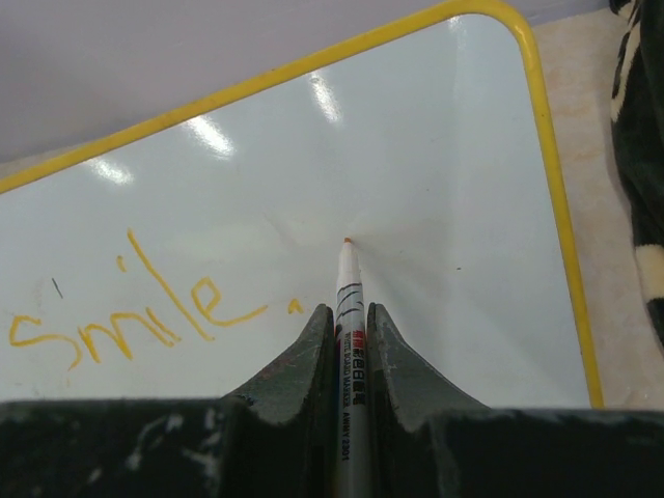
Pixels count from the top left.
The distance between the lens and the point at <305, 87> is 0.18 metres.
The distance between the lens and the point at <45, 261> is 0.23 metres.
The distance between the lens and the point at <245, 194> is 0.20 metres.
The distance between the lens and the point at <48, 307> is 0.25 metres.
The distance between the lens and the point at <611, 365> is 0.30 metres.
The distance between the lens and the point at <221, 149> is 0.20 metres.
